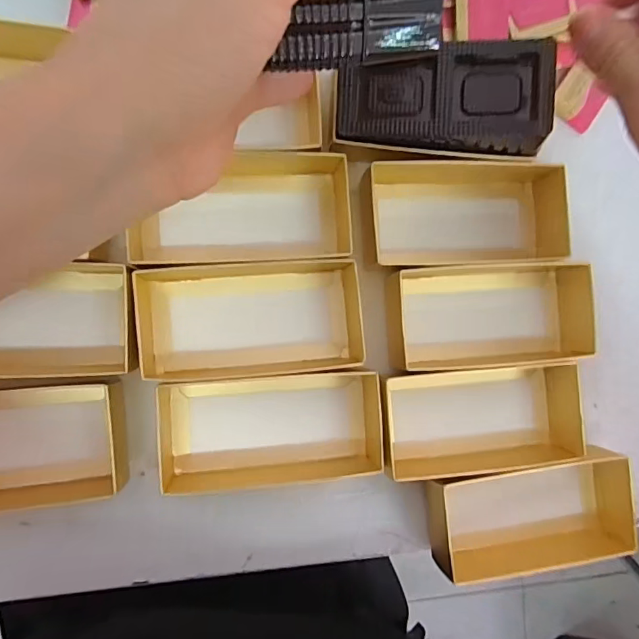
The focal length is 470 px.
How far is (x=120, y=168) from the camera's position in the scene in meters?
0.135

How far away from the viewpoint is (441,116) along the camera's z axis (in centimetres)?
25.2

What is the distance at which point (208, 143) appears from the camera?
0.148 metres

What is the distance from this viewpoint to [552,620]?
108.9 centimetres

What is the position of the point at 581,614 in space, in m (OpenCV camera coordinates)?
(0.604, 0.678, 1.091)

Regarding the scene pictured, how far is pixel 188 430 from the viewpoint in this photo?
0.266 meters

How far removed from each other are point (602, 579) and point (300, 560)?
3.749 ft

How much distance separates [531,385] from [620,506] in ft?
0.277

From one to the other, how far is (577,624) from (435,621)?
0.345 meters

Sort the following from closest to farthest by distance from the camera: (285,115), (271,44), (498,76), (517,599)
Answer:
(271,44) → (498,76) → (285,115) → (517,599)

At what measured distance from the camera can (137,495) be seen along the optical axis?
26.0 centimetres

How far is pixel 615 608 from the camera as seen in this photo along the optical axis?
1077mm

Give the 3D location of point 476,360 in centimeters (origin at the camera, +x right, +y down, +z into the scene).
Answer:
(9.7, 2.5, 29.4)

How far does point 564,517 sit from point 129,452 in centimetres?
27.5

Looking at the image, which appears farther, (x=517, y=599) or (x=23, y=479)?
(x=517, y=599)

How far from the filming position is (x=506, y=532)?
325 mm

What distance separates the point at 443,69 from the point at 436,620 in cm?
114.5

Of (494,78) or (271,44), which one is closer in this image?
(271,44)

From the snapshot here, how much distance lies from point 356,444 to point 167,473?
108 mm

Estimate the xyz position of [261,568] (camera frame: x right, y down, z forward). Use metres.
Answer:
(-0.033, 0.143, 0.273)

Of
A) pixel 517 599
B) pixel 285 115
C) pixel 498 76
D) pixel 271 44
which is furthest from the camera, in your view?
pixel 517 599

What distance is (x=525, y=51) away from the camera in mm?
241

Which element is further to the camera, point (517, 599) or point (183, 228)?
point (517, 599)
